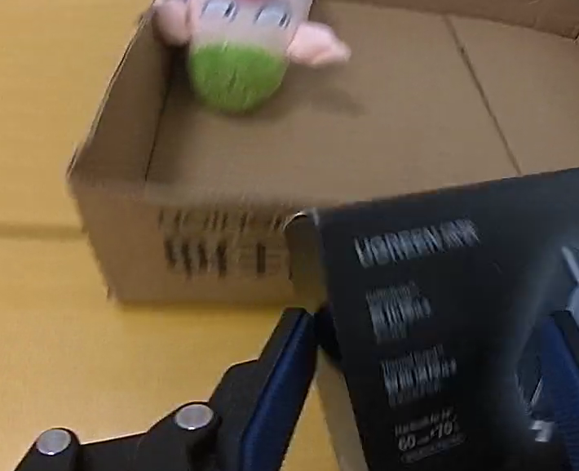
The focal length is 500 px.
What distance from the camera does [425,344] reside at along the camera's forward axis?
4.28 inches

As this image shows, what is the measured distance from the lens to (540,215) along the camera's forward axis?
115 mm

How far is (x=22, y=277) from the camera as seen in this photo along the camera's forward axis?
0.255 meters

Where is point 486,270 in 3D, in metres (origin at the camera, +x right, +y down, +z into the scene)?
(0.046, 0.009, 0.112)

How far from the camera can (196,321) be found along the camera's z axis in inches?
9.87

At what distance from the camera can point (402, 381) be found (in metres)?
0.108

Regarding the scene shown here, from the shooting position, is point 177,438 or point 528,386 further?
point 528,386

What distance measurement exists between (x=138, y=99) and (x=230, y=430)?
223 millimetres

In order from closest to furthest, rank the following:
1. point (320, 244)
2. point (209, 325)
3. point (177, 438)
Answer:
1. point (177, 438)
2. point (320, 244)
3. point (209, 325)

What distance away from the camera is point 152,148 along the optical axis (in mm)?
300

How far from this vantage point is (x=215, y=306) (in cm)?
25.6

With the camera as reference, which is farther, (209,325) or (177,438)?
(209,325)

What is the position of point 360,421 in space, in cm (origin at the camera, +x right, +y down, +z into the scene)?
(1.4, 4.2, 10.7)

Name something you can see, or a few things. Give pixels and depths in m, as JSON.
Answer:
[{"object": "black UGREEN charger box", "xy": [480, 355], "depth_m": 0.111}, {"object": "open cardboard box", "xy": [139, 241], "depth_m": 0.196}, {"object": "pink pig plush", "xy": [248, 11], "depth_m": 0.287}]

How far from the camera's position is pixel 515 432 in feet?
0.366

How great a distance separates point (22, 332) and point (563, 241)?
252 mm

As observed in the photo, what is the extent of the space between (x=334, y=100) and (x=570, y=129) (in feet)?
0.665

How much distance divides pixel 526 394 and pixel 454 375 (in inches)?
0.87
